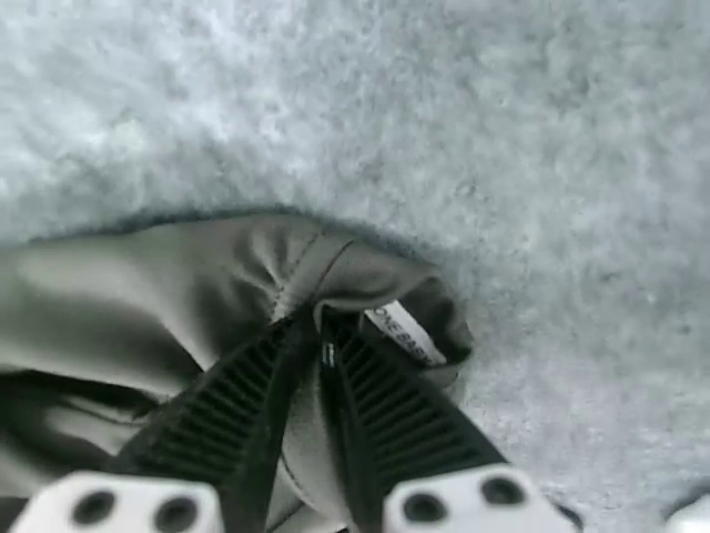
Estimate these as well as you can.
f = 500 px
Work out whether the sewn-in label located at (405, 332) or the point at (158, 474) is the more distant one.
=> The sewn-in label located at (405, 332), it's more distant.
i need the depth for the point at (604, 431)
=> Around 16.6 cm.
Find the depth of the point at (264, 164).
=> Estimated at 11.1 cm.
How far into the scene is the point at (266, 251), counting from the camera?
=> That's 11.9 cm.
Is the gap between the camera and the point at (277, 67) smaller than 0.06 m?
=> no
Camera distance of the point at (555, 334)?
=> The camera is 14.0 cm from the point at (555, 334).
